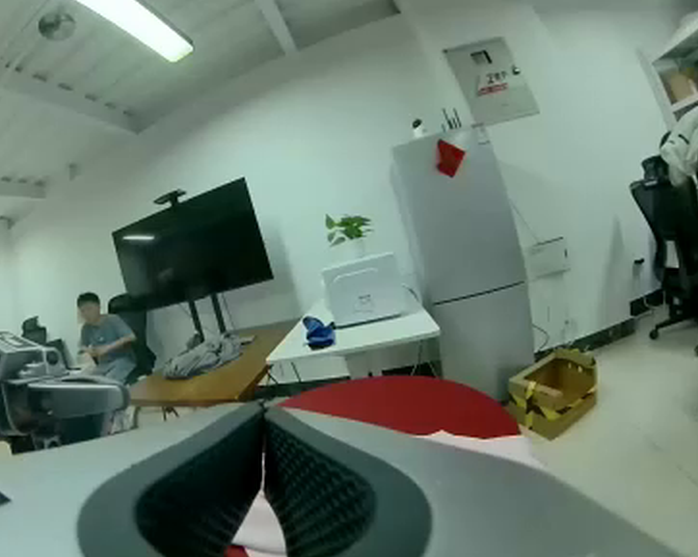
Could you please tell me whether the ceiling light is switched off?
No, the ceiling light is on.
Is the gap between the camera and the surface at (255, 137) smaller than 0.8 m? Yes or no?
no
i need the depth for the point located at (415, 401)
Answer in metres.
around 0.64 m
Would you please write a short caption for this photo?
A tilted, wide-angle view of a white-walled room with a person sitting on the left and a tall fridge near the middle.
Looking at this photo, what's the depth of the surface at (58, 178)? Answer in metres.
around 2.22 m
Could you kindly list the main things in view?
In view are a seated person, a large dark screen, a wooden table, a white table, a green plant, a fridge, an open cardboard box, office chairs, a ceiling light and dark gripper fingers.
